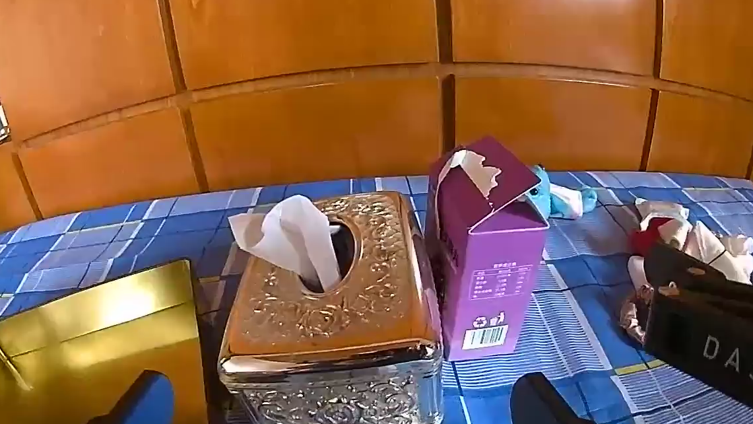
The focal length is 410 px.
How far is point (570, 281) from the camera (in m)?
0.362
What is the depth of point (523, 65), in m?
0.504
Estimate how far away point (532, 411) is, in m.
0.093
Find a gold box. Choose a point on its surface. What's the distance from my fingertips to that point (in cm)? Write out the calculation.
Where the fingertips would meet: at (339, 358), depth: about 13.1 cm
Gold box: at (342, 363), depth: about 19.1 cm
Forward = object depth - fingertip depth = 19.1 - 13.1 = 6.0 cm
Right of the fingertips: about 0.1 cm
Down from the fingertips: about 1.8 cm
Total distance = sqrt(forward^2 + right^2 + down^2) = sqrt(6.0^2 + 0.1^2 + 1.8^2) = 6.3 cm
